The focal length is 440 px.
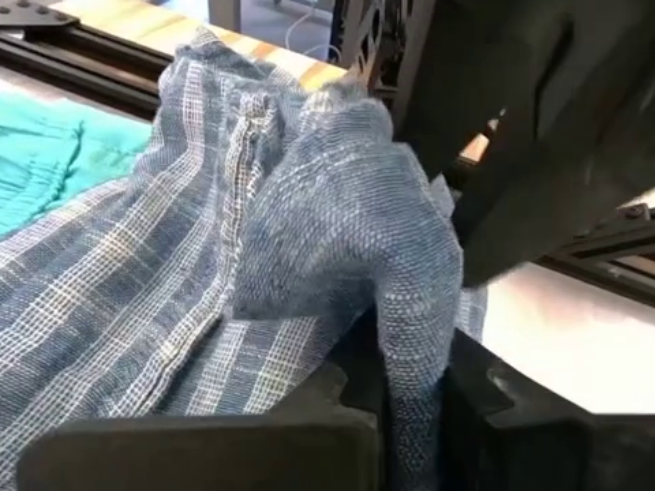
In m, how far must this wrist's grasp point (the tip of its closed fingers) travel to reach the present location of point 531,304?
0.20

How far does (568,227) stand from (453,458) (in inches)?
1.91

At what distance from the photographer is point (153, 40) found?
446 mm

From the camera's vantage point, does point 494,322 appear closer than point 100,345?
No

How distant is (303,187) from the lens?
8.4 cm

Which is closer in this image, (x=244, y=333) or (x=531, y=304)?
(x=244, y=333)

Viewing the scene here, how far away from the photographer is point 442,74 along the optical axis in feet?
0.37

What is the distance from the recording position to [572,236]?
8.5cm

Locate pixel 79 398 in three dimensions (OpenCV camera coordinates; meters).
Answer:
(-0.055, 0.034, 0.101)

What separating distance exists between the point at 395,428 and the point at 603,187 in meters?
0.06

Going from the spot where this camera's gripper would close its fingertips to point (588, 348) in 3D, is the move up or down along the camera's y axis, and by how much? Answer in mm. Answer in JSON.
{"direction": "down", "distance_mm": 42}

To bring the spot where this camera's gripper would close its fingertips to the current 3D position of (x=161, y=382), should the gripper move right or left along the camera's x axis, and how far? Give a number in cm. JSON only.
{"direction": "left", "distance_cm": 5.6}

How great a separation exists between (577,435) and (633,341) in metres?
0.28

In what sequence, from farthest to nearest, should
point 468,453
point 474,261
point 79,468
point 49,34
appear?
point 49,34
point 474,261
point 468,453
point 79,468

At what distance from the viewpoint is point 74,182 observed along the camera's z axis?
0.18 m

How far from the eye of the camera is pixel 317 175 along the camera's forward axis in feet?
0.28

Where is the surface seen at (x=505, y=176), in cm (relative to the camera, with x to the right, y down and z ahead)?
(3.1, -1.2, 7.5)

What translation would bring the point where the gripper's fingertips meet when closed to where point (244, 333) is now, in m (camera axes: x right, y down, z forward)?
(-0.038, 0.001, 0.000)

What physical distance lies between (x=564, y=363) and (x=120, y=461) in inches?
10.39

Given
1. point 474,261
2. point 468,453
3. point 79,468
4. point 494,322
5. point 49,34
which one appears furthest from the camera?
point 49,34

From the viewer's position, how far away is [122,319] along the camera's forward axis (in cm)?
11.5

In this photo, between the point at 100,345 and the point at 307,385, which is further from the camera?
the point at 100,345

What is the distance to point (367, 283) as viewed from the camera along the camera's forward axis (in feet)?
0.26

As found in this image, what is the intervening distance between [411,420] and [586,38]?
6.5 cm

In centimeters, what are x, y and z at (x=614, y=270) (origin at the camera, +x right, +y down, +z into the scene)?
(19.3, 1.7, 28.2)

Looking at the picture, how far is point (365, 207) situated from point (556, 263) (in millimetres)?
267

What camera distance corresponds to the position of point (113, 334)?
11.3 centimetres
